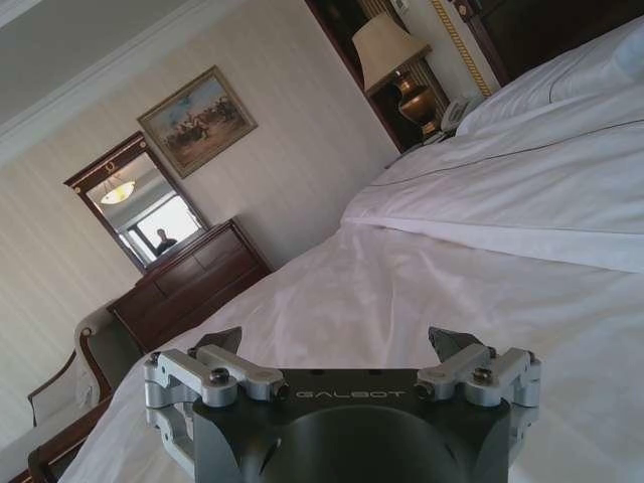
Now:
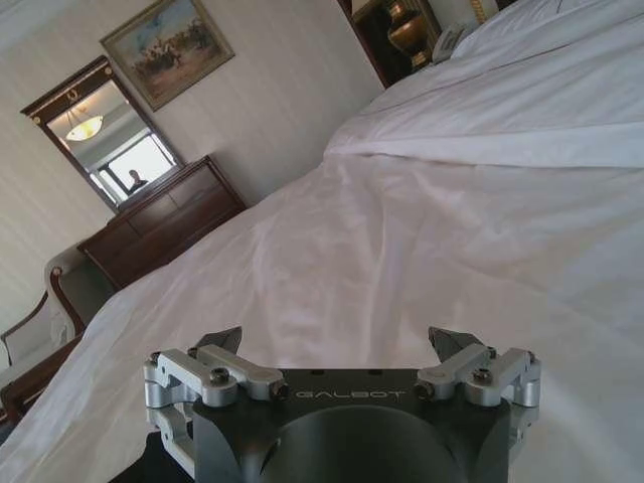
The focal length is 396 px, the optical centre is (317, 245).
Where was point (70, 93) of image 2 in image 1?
[109, 165]
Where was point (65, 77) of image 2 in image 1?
[105, 152]
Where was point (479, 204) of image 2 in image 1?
[476, 291]
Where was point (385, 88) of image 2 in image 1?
[400, 154]
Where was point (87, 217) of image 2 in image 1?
[117, 279]
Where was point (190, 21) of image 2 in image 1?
[218, 98]
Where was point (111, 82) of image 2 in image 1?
[145, 153]
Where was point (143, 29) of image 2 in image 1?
[175, 107]
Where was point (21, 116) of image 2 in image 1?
[64, 186]
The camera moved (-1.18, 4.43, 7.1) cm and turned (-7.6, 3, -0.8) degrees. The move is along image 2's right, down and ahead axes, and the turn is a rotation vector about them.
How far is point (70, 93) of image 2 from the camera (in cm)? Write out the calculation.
In image 1: (109, 165)
Lens distortion: small
With the camera's turn undone = (109, 165) rotated by (7.6, -3, 0.8) degrees = (75, 102)
Disparity in y = 102 − 93 = 9 px, too small to triangulate
Depth ≈ 294.2 cm
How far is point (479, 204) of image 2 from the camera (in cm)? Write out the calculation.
In image 1: (476, 291)
Lens distortion: small
With the camera's turn undone = (476, 291) rotated by (7.6, -3, 0.8) degrees = (451, 240)
Disparity in y = 240 − 204 = 36 px
Pixels from centre = 240 − 245 = -5 px
Depth = (focal length × move down − pixels from centre × move ahead) ÷ disparity = (396 × 4.43 − (-5) × 7.1) ÷ 36 = (1754.28 − (-35.5)) ÷ 36 = 1789.78 ÷ 36 = 49.7 cm
